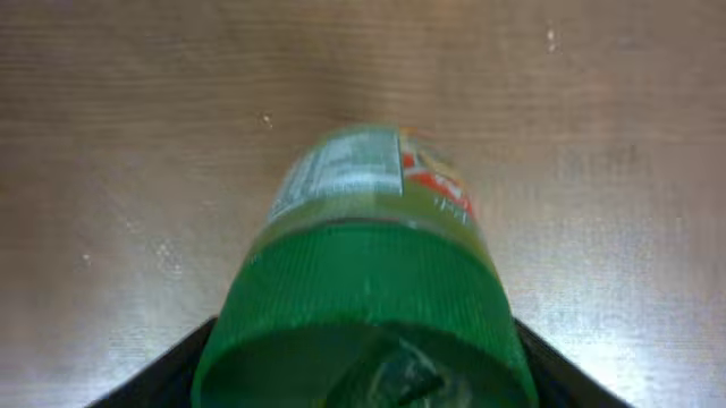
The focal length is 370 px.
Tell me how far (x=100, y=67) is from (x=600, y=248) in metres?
0.275

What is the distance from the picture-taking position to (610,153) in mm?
180

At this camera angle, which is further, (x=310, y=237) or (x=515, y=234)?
(x=515, y=234)

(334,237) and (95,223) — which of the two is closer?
(334,237)

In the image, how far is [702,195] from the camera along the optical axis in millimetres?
180

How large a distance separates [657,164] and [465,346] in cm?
18.0

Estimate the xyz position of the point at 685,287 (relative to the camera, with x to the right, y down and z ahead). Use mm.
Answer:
(167, 44, 187)

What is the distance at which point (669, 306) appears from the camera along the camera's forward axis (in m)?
0.189

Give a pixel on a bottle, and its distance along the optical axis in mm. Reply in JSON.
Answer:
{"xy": [369, 197], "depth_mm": 79}

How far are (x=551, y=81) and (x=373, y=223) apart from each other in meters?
0.152

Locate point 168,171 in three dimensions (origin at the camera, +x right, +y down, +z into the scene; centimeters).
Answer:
(-10.2, -1.7, 19.6)

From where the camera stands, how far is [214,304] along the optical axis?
0.678ft

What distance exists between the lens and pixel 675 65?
0.171 meters

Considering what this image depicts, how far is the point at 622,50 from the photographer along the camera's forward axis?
0.564 feet

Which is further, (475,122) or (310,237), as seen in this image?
(475,122)

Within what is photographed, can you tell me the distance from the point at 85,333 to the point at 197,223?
10.0cm

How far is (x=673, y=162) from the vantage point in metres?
0.178

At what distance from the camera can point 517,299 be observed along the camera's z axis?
194 millimetres
